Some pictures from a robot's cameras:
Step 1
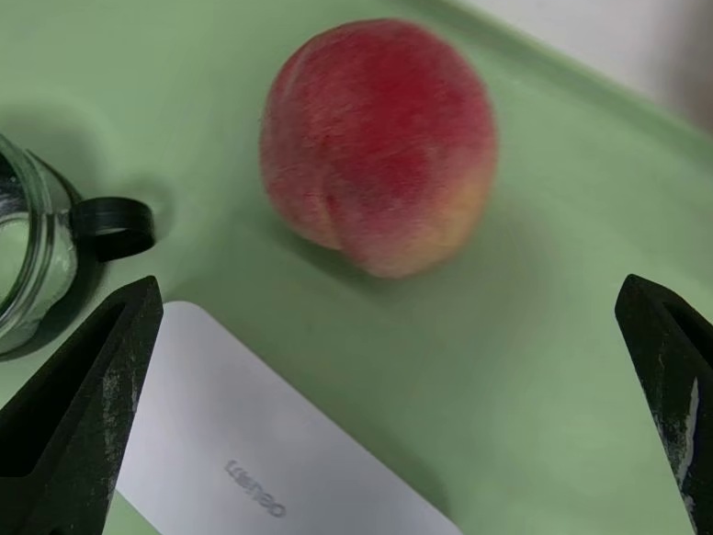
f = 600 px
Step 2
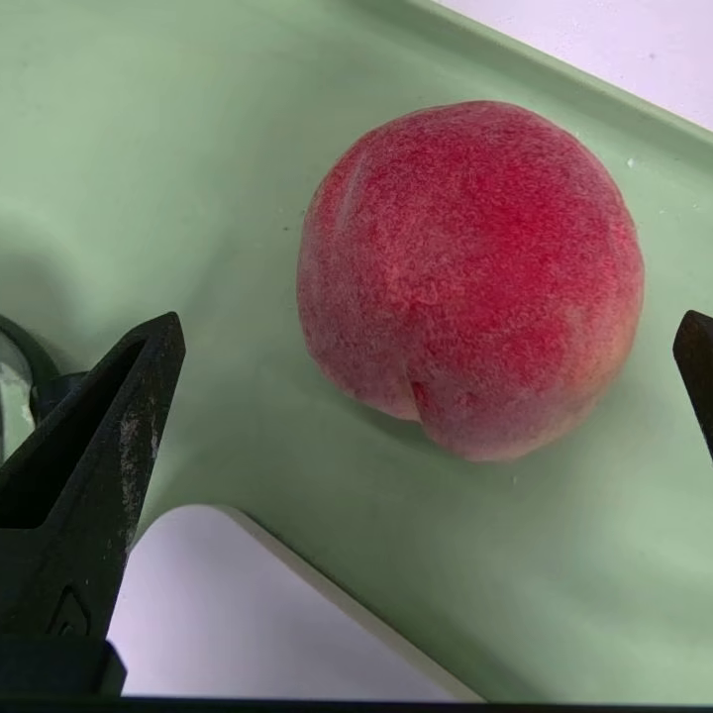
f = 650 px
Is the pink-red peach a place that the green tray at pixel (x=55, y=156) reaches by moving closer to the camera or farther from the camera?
closer

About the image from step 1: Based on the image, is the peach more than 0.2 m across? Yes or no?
no

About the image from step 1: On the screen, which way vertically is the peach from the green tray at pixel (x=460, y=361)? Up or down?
up

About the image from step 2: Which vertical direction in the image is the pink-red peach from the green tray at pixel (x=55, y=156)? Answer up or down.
down

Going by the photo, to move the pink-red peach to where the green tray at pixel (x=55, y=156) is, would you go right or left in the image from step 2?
left

